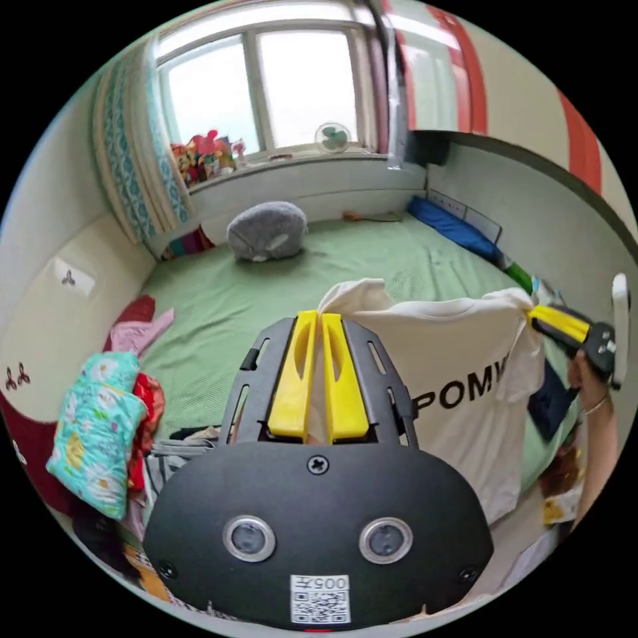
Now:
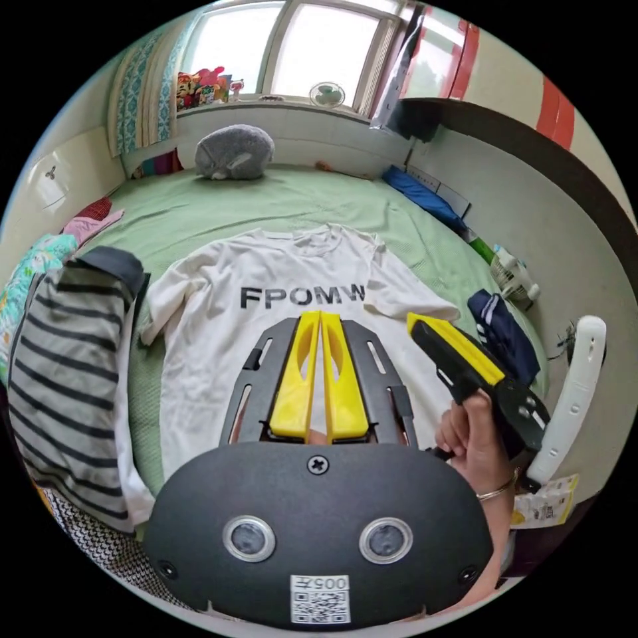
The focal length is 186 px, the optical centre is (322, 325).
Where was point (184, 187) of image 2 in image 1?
[228, 274]
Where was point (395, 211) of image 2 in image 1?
[439, 267]
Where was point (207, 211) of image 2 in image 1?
[272, 317]
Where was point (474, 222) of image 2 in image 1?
[507, 246]
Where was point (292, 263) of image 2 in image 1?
hidden
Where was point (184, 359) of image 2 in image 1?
hidden
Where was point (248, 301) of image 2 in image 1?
hidden
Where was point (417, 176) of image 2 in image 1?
[441, 201]
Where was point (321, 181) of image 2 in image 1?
[359, 243]
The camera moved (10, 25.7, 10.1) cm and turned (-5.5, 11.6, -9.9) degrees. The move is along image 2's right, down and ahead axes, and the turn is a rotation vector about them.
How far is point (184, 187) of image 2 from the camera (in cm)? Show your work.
Match in image 1: (228, 274)
Lens distortion: too large to triangulate
Depth by eye ≈ 61.6 cm
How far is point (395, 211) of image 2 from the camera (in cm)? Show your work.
Match in image 1: (439, 267)
Lens distortion: too large to triangulate
Depth by eye ≈ 73.3 cm
